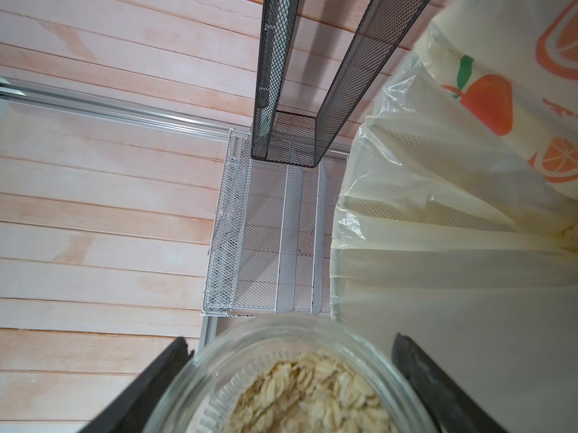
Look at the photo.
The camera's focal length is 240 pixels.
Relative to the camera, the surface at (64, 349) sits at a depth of 47.9 cm.
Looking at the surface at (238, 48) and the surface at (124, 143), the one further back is the surface at (124, 143).
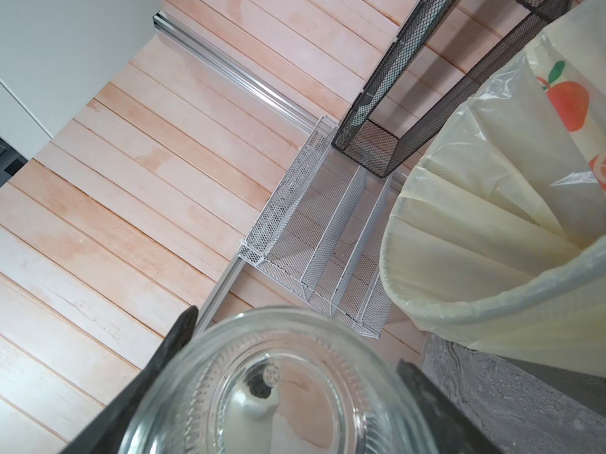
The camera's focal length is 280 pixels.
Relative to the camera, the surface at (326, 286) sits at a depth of 63.1 cm.
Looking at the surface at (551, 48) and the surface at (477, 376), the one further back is the surface at (477, 376).
